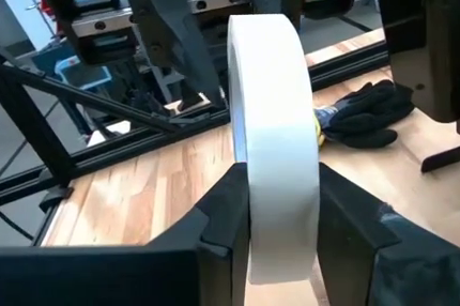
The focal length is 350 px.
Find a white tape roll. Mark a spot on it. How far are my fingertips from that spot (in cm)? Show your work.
Where the fingertips would meet: pixel (278, 174), depth ≈ 10.9 cm
White tape roll: pixel (271, 92), depth ≈ 9.1 cm
Ahead = object depth − fingertip depth = 9.1 − 10.9 = -1.8 cm
Right of the fingertips ≈ -0.4 cm
Down from the fingertips ≈ -2.5 cm
Total distance = √(ahead² + right² + down²) = √((-1.8)² + (-0.4)² + (-2.5)²) = 3.1 cm
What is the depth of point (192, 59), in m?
0.162
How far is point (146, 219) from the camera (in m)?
0.489
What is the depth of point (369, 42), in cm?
74.9
